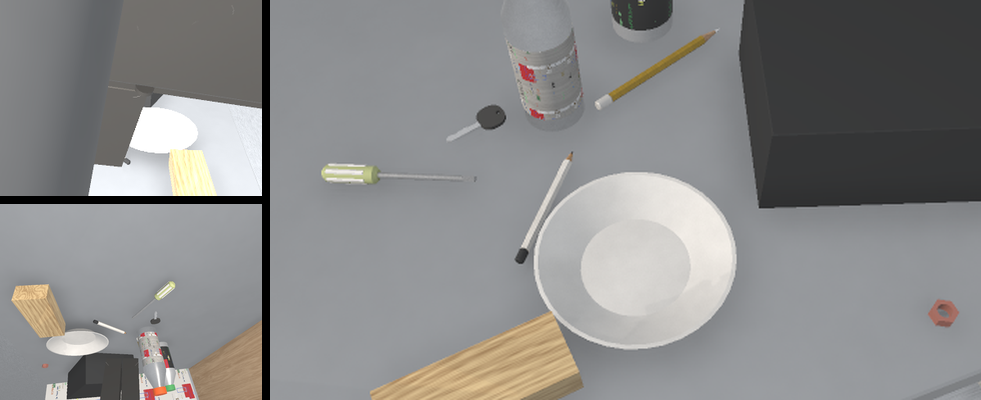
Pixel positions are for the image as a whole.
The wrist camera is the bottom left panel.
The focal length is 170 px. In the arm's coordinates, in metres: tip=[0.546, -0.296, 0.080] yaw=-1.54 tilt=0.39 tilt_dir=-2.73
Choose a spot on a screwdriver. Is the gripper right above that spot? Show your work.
Screwdriver: pixel (159, 295)
Where the gripper would land: (104, 213)
Offset right in the picture ≈ 0.082 m
Offset up in the picture ≈ -0.154 m
Picture right, in the arm's axes = (cos(yaw), sin(yaw)) = (cos(-1.54), sin(-1.54)) = (0.031, -1.000)
Picture up, in the arm's axes = (-sin(yaw), cos(yaw)) = (1.000, 0.031)
Move = offset right × picture right + offset up × picture up = 0.082 × (0.031, -1.000) + (-0.154) × (1.000, 0.031) = (-0.151, -0.087) m
New position = tip + move = (0.546, -0.296) + (-0.151, -0.087) = (0.395, -0.383) m
Length of the move = √((-0.151)² + (-0.087)²) = 0.174 m
Lined up (within 0.02 m)? 0.174 ≥ 0.02, so no
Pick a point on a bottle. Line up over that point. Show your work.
Bottle: pixel (152, 359)
Where the gripper would land: (104, 213)
Offset right in the picture ≈ 0.066 m
Offset up in the picture ≈ -0.299 m
Picture right, in the arm's axes = (cos(yaw), sin(yaw)) = (cos(-1.54), sin(-1.54)) = (0.031, -1.000)
Picture up, in the arm's axes = (-sin(yaw), cos(yaw)) = (1.000, 0.031)
Move = offset right × picture right + offset up × picture up = 0.066 × (0.031, -1.000) + (-0.299) × (1.000, 0.031) = (-0.297, -0.075) m
New position = tip + move = (0.546, -0.296) + (-0.297, -0.075) = (0.249, -0.371) m
Length of the move = √((-0.297)² + (-0.075)²) = 0.306 m
Lined up before moving (within 0.02 m)? 0.306 ≥ 0.02, so no
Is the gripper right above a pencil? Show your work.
Pencil: pixel (108, 326)
Where the gripper would land: (104, 213)
Offset right in the picture ≈ -0.024 m (as if seen from straight overhead; perspective puts the point's pixel right of the landing spot)
Offset up in the picture ≈ -0.261 m
Picture right, in the arm's axes = (cos(yaw), sin(yaw)) = (cos(-1.54), sin(-1.54)) = (0.031, -1.000)
Picture up, in the arm's axes = (-sin(yaw), cos(yaw)) = (1.000, 0.031)
Move = offset right × picture right + offset up × picture up = -0.024 × (0.031, -1.000) + (-0.261) × (1.000, 0.031) = (-0.262, 0.016) m
New position = tip + move = (0.546, -0.296) + (-0.262, 0.016) = (0.284, -0.280) m
Length of the move = √((-0.262)² + 0.016²) = 0.262 m
Lined up (within 0.02 m)? 0.262 ≥ 0.02, so no
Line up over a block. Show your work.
Block: pixel (39, 309)
Where the gripper would land: (104, 213)
Offset right in the picture ≈ -0.123 m
Offset up in the picture ≈ -0.131 m
Picture right, in the arm's axes = (cos(yaw), sin(yaw)) = (cos(-1.54), sin(-1.54)) = (0.031, -1.000)
Picture up, in the arm's axes = (-sin(yaw), cos(yaw)) = (1.000, 0.031)
Move = offset right × picture right + offset up × picture up = -0.123 × (0.031, -1.000) + (-0.131) × (1.000, 0.031) = (-0.135, 0.119) m
New position = tip + move = (0.546, -0.296) + (-0.135, 0.119) = (0.411, -0.177) m
Length of the move = √((-0.135)² + 0.119²) = 0.180 m
Lined up before moving (within 0.02 m)? 0.180 ≥ 0.02, so no
